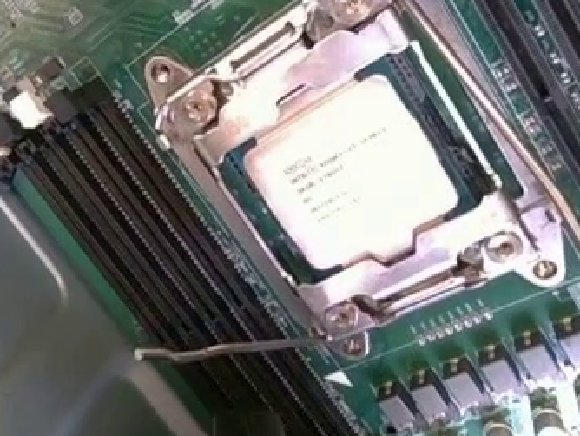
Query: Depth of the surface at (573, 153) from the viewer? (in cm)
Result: 16.8
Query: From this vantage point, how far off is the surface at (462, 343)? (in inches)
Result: 7.8
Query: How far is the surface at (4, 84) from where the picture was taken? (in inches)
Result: 7.5
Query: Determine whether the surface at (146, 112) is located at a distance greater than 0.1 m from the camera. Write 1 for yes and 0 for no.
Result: 1
